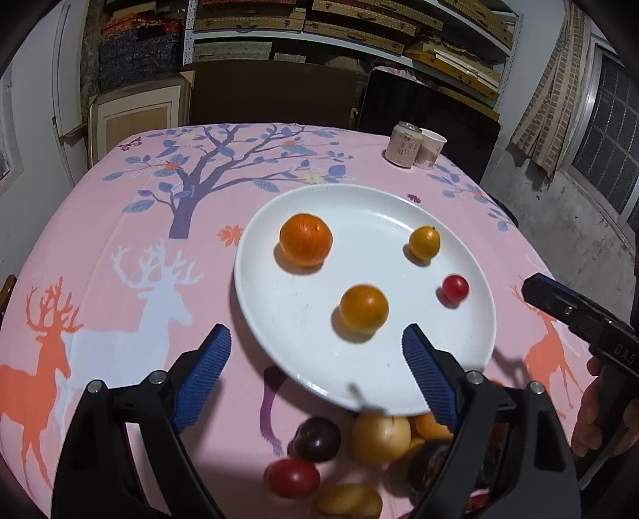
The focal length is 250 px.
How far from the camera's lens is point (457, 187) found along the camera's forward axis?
471mm

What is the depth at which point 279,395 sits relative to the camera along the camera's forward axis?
15.7 centimetres

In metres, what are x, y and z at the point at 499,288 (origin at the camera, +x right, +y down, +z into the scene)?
(0.259, 0.036, 0.276)

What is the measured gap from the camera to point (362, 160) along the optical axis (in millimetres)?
456

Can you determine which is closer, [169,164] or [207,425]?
[207,425]

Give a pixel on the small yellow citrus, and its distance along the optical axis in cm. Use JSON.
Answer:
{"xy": [424, 241], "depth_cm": 24.8}

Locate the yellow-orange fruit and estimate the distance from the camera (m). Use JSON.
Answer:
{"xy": [364, 309], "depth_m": 0.173}

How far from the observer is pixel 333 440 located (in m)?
0.123

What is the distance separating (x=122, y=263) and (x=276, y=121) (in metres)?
1.161

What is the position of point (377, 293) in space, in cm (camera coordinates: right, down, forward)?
(4.6, 2.3, 18.0)

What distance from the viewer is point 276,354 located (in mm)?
141

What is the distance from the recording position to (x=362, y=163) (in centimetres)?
44.4

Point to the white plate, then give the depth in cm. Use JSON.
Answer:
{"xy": [399, 399], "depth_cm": 14.4}

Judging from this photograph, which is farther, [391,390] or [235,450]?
[391,390]

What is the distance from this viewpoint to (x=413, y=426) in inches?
5.55

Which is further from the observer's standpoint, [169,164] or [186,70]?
[186,70]

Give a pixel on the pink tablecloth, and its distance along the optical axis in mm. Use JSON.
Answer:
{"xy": [120, 223], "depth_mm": 225}

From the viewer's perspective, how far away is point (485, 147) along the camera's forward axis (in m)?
1.246

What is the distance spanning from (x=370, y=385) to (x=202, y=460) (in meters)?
0.133

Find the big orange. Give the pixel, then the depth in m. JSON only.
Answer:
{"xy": [306, 244], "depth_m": 0.204}

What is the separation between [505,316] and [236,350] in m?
0.314

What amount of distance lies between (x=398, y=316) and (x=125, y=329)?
243mm
